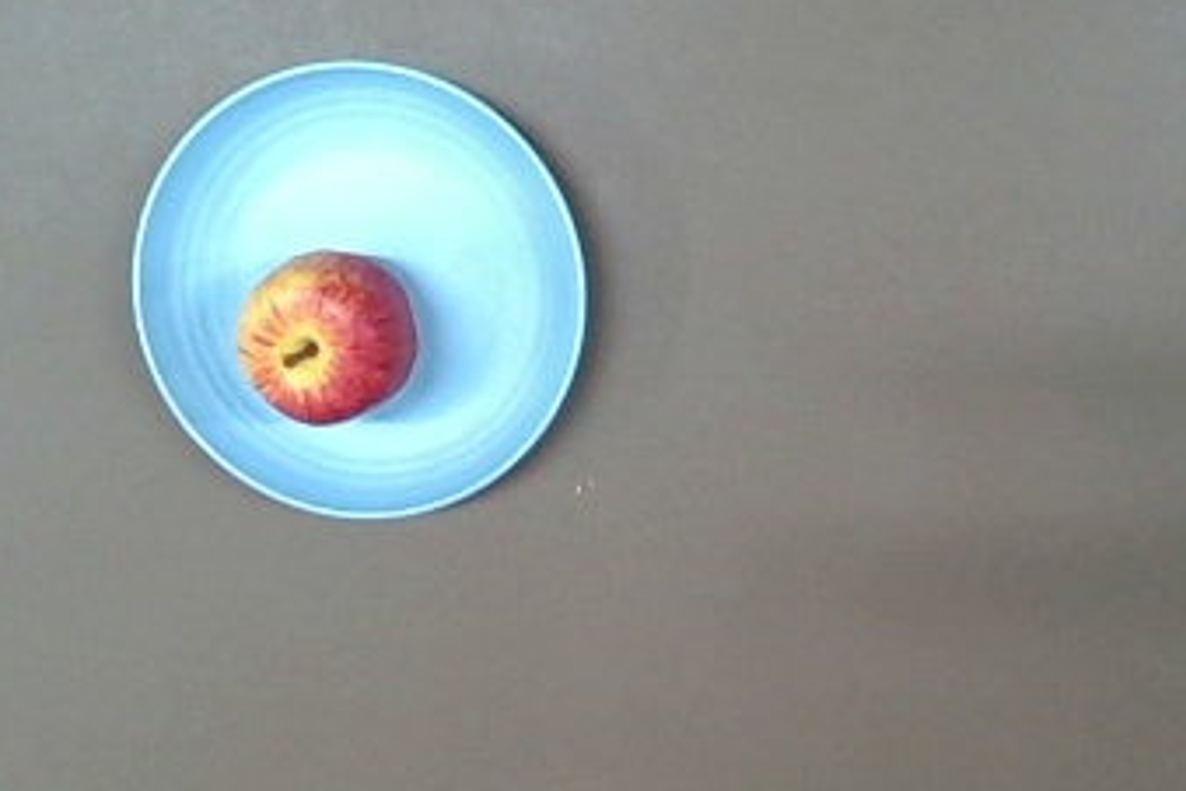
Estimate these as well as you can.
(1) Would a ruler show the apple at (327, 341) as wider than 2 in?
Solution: Yes.
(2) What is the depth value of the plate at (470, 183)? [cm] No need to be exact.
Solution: 60 cm.
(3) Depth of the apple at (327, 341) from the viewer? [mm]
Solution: 553 mm.
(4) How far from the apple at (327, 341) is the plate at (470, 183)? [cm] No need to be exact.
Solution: 10 cm.
